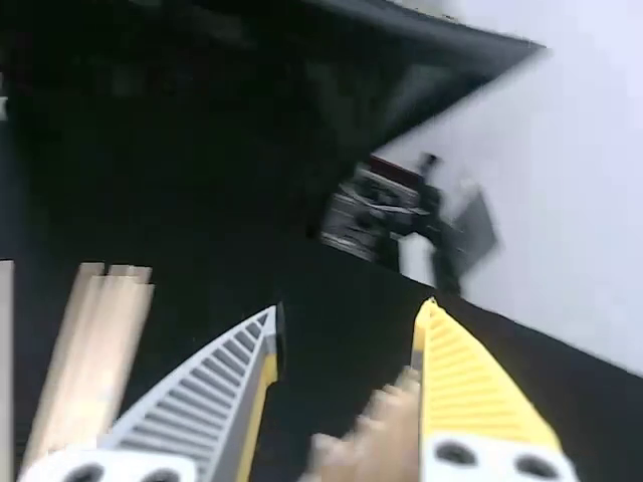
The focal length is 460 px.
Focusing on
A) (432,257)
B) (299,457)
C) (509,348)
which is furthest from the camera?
(432,257)

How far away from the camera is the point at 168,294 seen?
14.96 inches

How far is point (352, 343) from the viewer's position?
42.3 centimetres

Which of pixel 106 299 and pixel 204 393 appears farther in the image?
pixel 106 299

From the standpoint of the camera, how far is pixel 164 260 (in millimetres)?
399

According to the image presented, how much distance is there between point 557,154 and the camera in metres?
1.137

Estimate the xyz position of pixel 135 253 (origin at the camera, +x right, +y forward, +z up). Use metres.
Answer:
(-0.150, 0.392, -0.016)

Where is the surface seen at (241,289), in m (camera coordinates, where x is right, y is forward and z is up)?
(-0.062, 0.412, -0.049)

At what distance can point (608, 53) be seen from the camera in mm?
1057

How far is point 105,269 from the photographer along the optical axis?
371mm

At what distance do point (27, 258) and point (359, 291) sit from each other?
29.4 centimetres

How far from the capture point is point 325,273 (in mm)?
465

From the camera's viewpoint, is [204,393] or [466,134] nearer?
[204,393]

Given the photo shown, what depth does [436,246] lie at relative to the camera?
1428 millimetres

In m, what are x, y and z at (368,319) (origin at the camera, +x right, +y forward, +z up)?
(0.057, 0.449, -0.084)

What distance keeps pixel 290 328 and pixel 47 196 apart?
23.8 cm

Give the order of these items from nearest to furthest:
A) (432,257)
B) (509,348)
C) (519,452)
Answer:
(519,452), (509,348), (432,257)

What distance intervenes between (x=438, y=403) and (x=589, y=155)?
114.0cm

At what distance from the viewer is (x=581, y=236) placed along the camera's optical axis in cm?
98.5

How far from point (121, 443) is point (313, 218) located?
17.78 inches

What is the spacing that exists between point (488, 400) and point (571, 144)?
1196 mm

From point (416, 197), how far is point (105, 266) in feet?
4.427

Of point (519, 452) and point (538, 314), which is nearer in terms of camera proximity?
point (519, 452)
